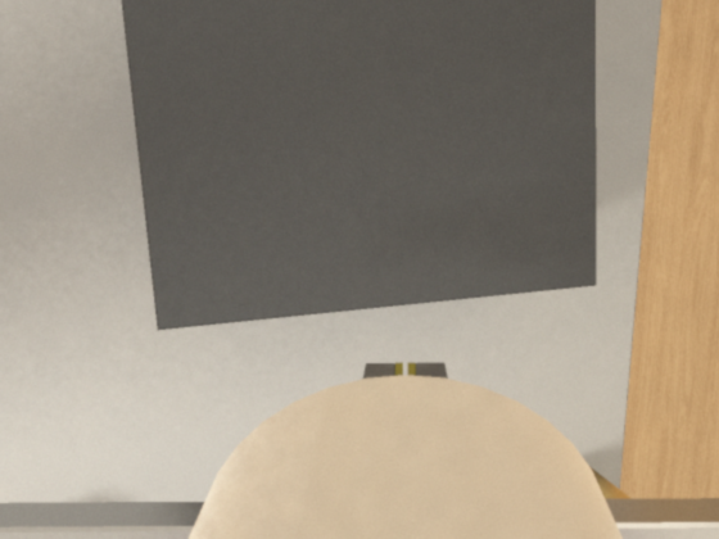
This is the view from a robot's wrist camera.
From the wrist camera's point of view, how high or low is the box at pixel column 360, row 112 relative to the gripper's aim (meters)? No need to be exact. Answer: up 0.06
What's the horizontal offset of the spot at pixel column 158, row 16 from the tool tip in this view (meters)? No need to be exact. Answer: left 0.07
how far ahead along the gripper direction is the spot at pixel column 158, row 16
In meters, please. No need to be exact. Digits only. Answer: 0.05
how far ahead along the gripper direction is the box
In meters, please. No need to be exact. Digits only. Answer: 0.05
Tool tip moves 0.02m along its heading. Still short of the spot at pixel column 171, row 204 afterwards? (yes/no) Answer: Yes.
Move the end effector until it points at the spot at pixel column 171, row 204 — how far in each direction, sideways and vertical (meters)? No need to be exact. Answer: left 0.07; up 0.03
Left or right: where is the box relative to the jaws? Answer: left
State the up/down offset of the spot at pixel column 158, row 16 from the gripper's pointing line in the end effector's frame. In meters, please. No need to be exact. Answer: up 0.08
